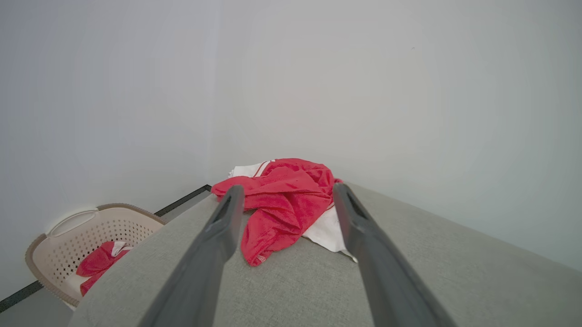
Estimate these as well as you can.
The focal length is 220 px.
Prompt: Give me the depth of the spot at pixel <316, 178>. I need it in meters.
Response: 0.424m or so.

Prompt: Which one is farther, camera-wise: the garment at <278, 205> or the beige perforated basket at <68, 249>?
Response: The beige perforated basket lies farther out.

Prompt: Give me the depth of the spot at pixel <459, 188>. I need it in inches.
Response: Somewhere near 23.6in.

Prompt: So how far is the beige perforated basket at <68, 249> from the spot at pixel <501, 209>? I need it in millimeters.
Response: Roughly 1111mm in a straight line.

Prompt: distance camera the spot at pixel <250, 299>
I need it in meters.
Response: Looks like 0.249m.

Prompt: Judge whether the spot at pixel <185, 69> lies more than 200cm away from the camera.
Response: nope

